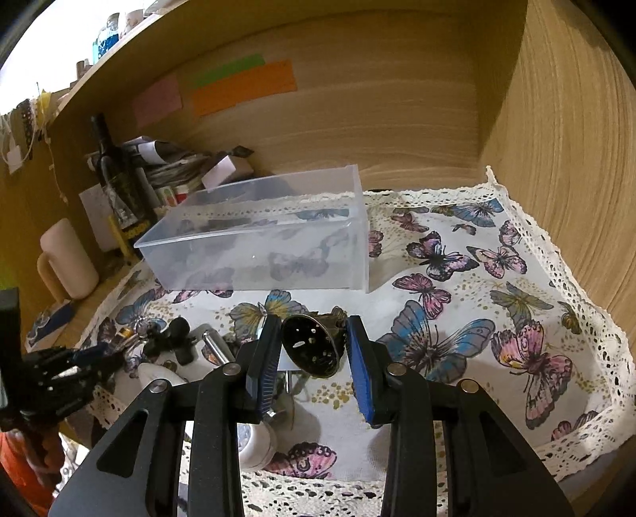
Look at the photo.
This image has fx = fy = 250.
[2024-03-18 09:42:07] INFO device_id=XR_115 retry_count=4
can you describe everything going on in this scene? a black two-fingered gripper reaches over a table covered with a white lace-edged cloth printed with colorful butterflies. a clear plastic bin sits on the cloth, with a jumble of metal and dark items in front of it. behind it there's a curved wooden panel with sticky notes, a dark bottle and a stack of papers, and another robot arm shows at the left.
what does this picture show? a robot gripper over a butterfly-print cloth with a clear plastic bin and some small metal items on it, in front of a curved wooden panel.
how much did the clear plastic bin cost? can't tell from the photo
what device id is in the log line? XR_115
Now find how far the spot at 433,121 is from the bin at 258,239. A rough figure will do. Looks like 360mm.
